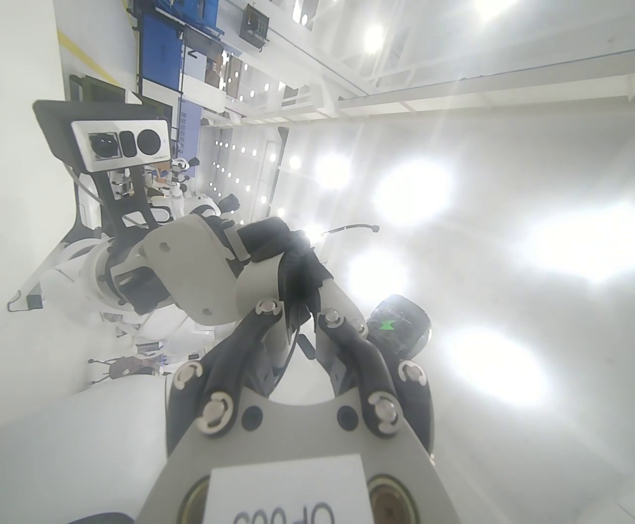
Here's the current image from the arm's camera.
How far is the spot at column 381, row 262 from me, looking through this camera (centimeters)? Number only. 426.4
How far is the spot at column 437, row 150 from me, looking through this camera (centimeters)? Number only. 351.1
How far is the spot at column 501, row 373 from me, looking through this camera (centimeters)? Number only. 302.5
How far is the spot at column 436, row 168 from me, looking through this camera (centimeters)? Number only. 351.2
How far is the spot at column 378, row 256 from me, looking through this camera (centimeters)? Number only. 432.3
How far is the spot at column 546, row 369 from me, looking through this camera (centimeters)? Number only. 276.7
